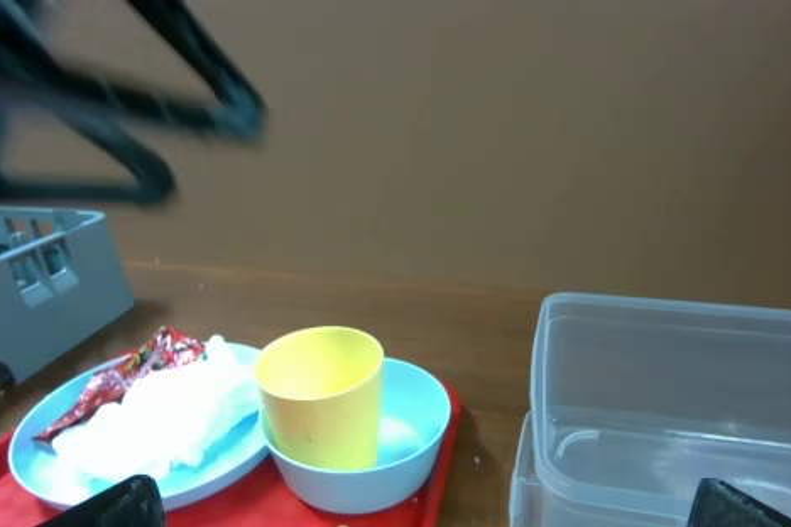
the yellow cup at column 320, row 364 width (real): 64 mm.
